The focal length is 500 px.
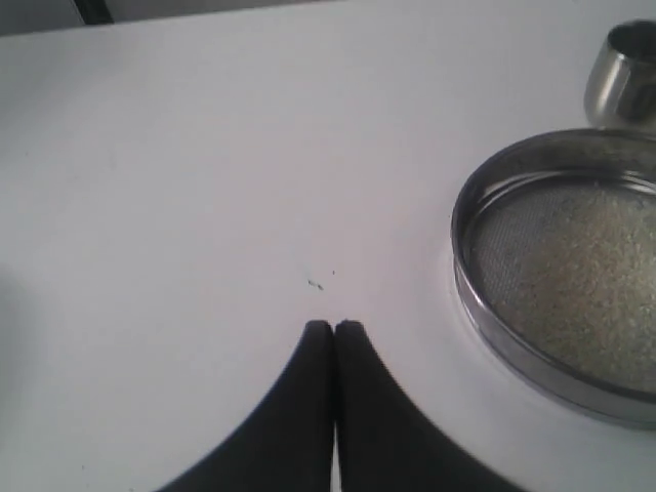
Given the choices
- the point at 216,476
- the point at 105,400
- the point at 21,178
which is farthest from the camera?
the point at 21,178

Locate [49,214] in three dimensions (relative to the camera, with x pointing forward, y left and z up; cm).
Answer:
(45.7, 24.8, 0.8)

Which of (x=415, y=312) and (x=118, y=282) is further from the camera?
(x=118, y=282)

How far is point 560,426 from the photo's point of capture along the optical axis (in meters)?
0.282

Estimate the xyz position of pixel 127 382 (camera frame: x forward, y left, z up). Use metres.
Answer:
(0.332, 0.130, -0.104)

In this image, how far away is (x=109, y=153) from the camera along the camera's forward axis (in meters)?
0.512

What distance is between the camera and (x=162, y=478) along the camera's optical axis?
28.9cm

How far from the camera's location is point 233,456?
0.066 m

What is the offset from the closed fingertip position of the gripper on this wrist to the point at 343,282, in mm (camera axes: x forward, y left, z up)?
(247, -11, -11)

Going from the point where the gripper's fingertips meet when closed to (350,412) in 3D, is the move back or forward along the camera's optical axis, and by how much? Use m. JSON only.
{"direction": "back", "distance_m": 0.040}

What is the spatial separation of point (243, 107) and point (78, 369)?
0.309 m

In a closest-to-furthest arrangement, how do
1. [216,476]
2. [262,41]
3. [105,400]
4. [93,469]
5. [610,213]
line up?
[216,476] → [93,469] → [105,400] → [610,213] → [262,41]

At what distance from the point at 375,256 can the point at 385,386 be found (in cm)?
29.5

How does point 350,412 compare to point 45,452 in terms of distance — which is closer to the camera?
point 350,412

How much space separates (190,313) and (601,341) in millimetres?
270

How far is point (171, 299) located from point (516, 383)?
241 millimetres

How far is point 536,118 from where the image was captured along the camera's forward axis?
468mm

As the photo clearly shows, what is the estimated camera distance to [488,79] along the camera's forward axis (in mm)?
520

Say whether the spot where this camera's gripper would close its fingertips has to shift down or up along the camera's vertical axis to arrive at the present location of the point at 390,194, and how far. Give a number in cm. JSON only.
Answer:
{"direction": "up", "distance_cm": 5.6}

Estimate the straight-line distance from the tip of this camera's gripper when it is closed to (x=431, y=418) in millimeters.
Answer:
200

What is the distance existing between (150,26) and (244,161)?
361 millimetres

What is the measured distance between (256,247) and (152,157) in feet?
0.574

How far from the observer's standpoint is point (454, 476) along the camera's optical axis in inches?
2.41

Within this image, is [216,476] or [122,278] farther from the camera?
[122,278]

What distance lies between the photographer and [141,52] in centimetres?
66.0

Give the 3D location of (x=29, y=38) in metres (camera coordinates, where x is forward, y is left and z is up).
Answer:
(0.732, 0.426, 0.266)

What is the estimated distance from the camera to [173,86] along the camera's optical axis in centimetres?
59.0
